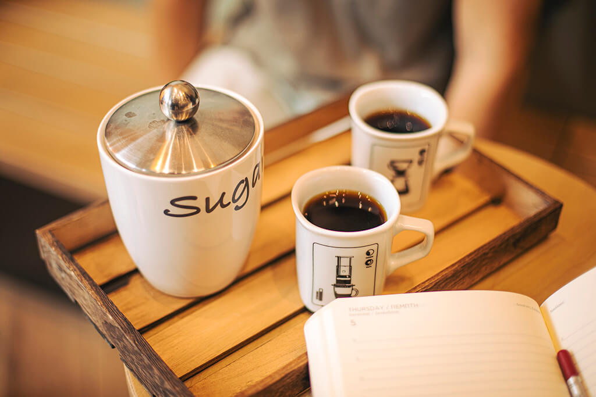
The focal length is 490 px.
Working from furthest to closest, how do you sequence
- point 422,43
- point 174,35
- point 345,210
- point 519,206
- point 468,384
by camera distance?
point 174,35 → point 422,43 → point 519,206 → point 345,210 → point 468,384

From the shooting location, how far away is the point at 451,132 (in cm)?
59

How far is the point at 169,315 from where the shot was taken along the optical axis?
0.50 meters

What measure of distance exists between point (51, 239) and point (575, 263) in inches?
23.0

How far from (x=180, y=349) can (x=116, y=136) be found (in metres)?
0.21

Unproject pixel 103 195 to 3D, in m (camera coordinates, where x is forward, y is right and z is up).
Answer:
(1.32, -0.52, 0.01)

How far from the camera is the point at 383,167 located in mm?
561

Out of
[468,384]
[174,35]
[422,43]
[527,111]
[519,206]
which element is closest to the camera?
[468,384]

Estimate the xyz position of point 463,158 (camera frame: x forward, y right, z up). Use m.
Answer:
(0.62, 0.21, 0.05)

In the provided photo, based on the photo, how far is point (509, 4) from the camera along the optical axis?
835mm

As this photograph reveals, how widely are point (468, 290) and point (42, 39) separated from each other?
1842 millimetres

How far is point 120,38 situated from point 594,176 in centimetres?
160

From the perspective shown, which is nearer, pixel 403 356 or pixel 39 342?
pixel 403 356

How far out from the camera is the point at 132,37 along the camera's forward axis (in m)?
1.79

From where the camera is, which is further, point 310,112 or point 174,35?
point 174,35

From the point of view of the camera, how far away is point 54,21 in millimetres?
1869

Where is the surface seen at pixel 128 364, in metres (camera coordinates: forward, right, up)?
(0.46, -0.16, -0.15)

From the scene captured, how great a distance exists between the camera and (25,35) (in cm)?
180

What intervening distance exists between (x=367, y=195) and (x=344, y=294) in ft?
0.34

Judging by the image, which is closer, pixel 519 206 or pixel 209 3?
pixel 519 206

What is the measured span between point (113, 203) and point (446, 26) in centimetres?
75

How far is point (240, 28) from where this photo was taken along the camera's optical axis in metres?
1.06

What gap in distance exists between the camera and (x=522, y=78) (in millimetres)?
1146
